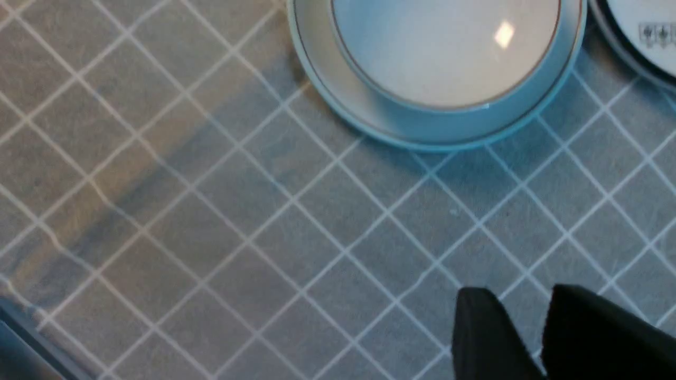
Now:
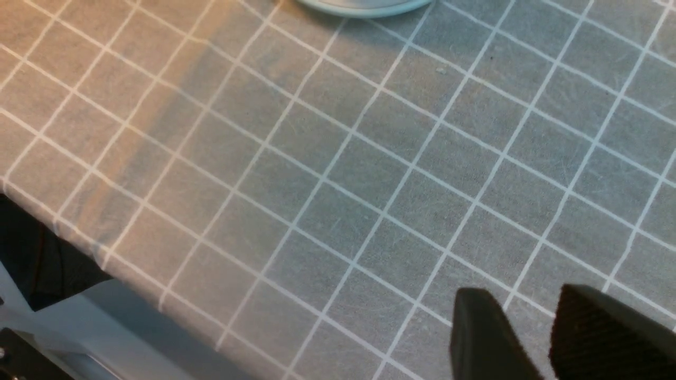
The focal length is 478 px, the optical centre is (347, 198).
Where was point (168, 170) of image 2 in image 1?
[132, 244]
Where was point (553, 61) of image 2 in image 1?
[564, 232]
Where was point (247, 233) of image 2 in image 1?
[207, 333]
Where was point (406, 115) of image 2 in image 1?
[405, 249]
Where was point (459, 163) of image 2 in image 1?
[440, 313]
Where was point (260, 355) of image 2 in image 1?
out of view
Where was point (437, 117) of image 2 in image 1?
[435, 259]
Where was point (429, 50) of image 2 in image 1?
[449, 187]
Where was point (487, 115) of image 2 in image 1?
[482, 270]
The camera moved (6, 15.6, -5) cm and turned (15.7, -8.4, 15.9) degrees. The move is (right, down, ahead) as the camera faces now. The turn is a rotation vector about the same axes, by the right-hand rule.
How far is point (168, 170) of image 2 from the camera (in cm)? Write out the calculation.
Same point in image 1: (132, 244)
Lens distortion: small
With the camera's turn undone = (132, 244) rotated by (-15.7, 8.4, -15.9) degrees = (237, 427)
Shift in y = 427 - 170 = 257 px
Pixels from centre = 427 - 198 = 229 px
Depth = (focal length · move down - pixels from centre · move ahead) / shift = (478 · 15.6 - 229 · (-5)) / 257 = (7456.8 - (-1145)) / 257 = 8601.8 / 257 = 33.5 cm
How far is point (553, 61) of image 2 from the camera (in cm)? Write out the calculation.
Same point in image 1: (564, 232)
Lens distortion: small
With the camera's turn undone = (564, 232) rotated by (-15.7, 8.4, -15.9) degrees = (687, 296)
Shift in y = 296 - 61 = 235 px
Pixels from centre = 296 - 198 = 98 px
Depth = (focal length · move down - pixels from centre · move ahead) / shift = (478 · 15.6 - 98 · (-5)) / 235 = (7456.8 - (-490)) / 235 = 7946.8 / 235 = 33.8 cm
